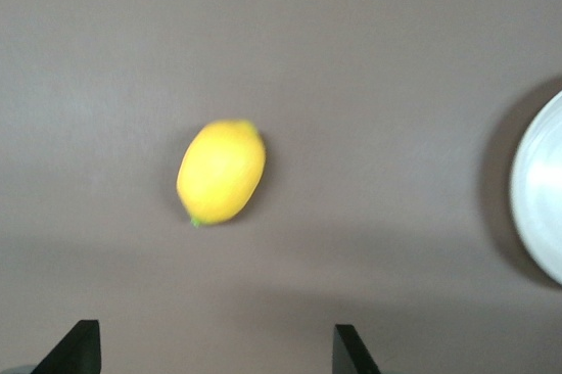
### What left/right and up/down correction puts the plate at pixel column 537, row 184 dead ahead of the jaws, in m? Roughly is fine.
I'd say 0.26 meters to the right and 0.05 meters up.

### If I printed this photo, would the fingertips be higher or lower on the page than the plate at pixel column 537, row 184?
The fingertips are lower in the photo.

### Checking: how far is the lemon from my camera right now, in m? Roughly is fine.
Maybe 0.29 meters.

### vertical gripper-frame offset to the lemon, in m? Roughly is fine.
A correction of 0.07 meters up.

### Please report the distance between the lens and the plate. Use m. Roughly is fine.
It's roughly 0.34 meters from the lens.

